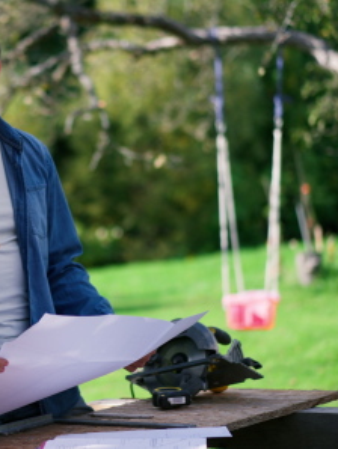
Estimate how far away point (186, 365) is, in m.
2.799
